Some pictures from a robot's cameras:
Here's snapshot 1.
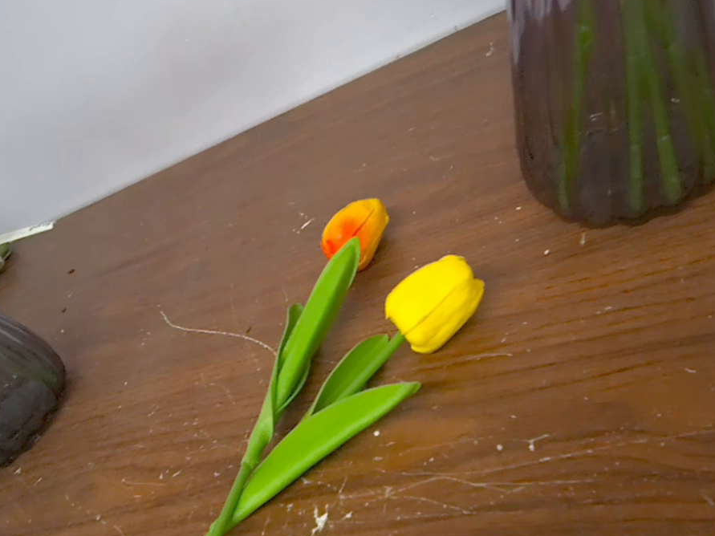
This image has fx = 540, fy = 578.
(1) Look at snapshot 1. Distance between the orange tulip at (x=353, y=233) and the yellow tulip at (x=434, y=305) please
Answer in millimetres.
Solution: 95 millimeters
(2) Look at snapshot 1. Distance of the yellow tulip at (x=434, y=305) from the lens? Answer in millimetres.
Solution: 247 millimeters
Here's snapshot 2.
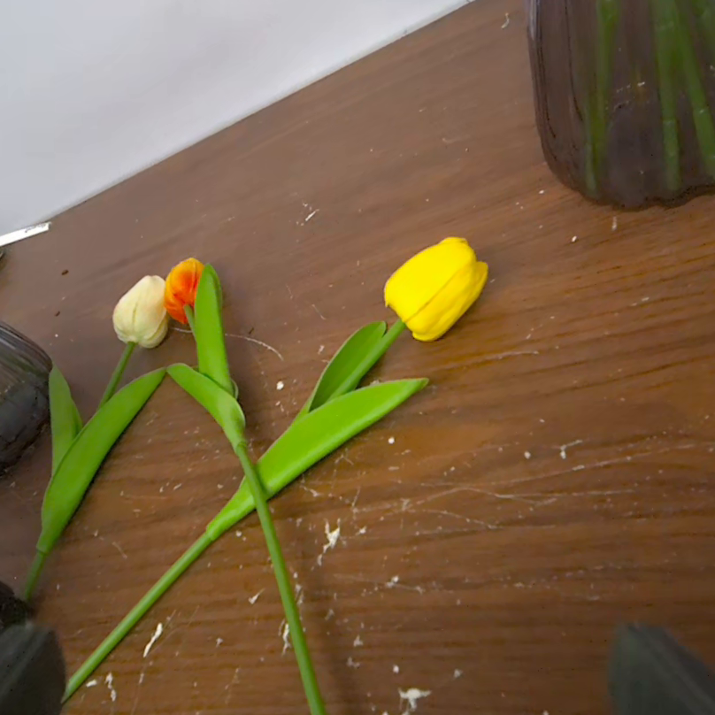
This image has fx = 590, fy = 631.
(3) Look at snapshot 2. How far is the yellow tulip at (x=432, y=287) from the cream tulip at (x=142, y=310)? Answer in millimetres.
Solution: 205 millimeters
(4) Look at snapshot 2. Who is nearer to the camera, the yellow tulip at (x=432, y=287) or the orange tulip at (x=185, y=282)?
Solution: the yellow tulip
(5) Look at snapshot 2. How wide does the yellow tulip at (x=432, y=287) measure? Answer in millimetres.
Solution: 43 millimeters
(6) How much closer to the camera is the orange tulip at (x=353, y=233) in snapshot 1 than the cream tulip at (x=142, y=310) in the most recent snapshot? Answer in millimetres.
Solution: 62 millimeters
